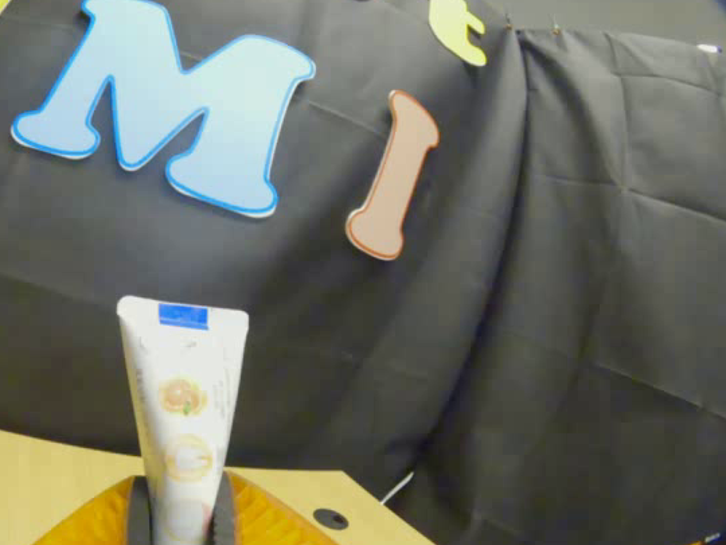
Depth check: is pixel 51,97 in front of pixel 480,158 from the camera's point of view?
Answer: Yes
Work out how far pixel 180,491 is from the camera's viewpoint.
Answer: Roughly 9.0 cm
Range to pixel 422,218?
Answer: Roughly 89.2 cm
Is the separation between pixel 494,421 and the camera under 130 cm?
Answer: Yes
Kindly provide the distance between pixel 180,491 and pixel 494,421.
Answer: Roughly 101.1 cm
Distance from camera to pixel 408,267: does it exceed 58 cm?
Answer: Yes
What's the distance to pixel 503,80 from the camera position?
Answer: Roughly 103.9 cm
